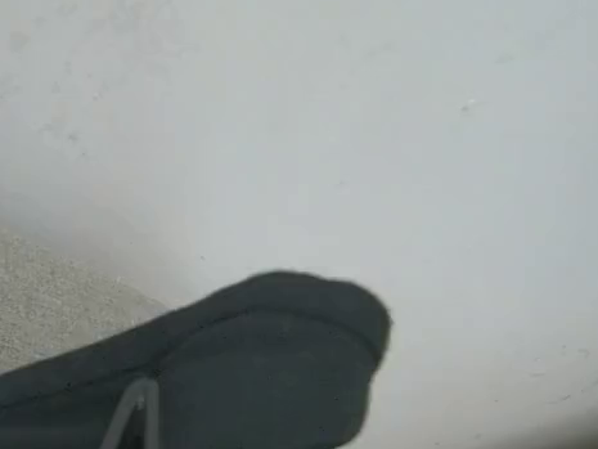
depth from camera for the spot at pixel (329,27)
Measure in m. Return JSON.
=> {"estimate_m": 0.290}
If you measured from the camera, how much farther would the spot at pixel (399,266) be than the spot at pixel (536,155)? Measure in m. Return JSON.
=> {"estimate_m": 0.058}
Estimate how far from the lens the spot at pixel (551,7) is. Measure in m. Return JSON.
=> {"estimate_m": 0.298}
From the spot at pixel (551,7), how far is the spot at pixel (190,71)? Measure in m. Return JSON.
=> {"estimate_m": 0.151}
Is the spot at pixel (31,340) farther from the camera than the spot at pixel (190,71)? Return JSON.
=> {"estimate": false}
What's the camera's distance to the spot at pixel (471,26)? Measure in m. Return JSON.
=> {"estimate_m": 0.300}
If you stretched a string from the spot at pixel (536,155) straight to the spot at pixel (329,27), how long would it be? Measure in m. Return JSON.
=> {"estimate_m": 0.135}
